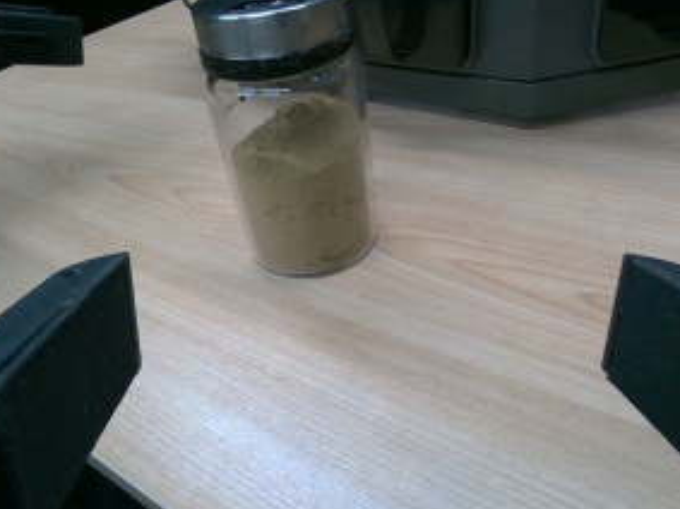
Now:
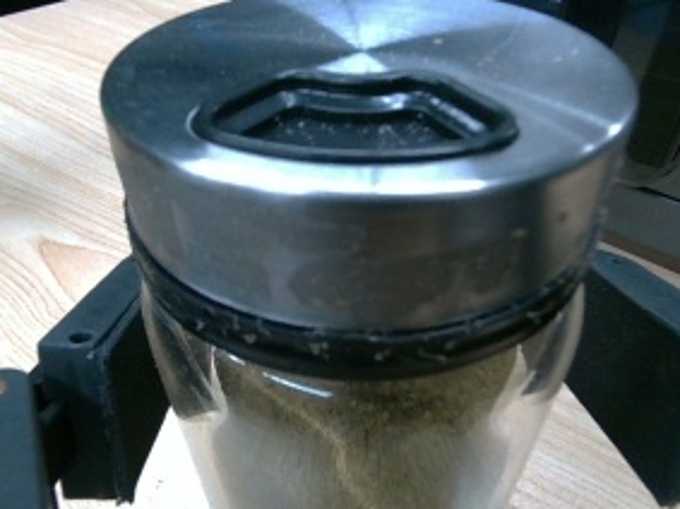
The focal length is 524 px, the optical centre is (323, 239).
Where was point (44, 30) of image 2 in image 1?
hidden
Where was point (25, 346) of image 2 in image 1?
[121, 219]
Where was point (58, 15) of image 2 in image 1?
hidden
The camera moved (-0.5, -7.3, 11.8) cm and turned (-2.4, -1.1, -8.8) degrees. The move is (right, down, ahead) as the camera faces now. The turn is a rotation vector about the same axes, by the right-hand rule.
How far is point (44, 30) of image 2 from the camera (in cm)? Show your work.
Same point in image 1: hidden, so can't triangulate
Depth by eye ~ 43.4 cm
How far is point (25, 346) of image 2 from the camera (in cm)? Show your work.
Same point in image 1: (121, 219)
Lens distortion: small
Without the rotation = (121, 219) rotated by (2.4, 1.1, 8.8) degrees = (139, 167)
Shift in y = 167 - 346 = -179 px
Pixels from centre = 167 - 239 = -72 px
Depth = (focal length * move down - pixels from centre * move ahead) / shift = (524 * (-7.3) - (-72) * 11.8) / (-179) = (-3825.2 - (-849.6)) / (-179) = -2975.6 / (-179) = 16.6 cm
